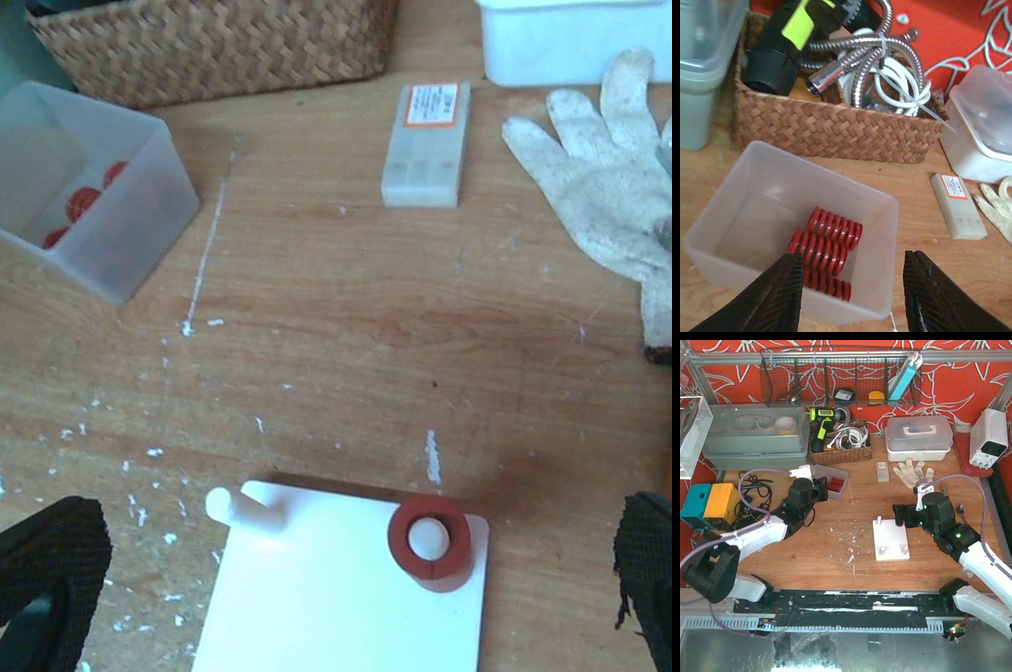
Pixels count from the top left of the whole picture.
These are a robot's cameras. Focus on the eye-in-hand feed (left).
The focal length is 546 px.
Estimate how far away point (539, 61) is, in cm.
35.6
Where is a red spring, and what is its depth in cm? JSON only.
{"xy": [427, 544], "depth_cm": 18.6}
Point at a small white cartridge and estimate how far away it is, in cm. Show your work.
Location: (423, 144)
Edge pixels: (392, 139), (465, 150)
Size in pixels = √((465 − 392)² + (150 − 139)²) = 74 px
Real size ≈ 5.0 cm
Distance from the camera = focal length × real size ÷ size in pixels = 546 × 5.0 ÷ 74 = 36.9 cm
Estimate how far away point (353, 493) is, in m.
0.272
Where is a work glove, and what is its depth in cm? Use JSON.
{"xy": [641, 238], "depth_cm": 29.6}
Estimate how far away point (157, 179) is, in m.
0.339
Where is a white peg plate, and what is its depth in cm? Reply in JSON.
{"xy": [333, 616], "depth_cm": 23.4}
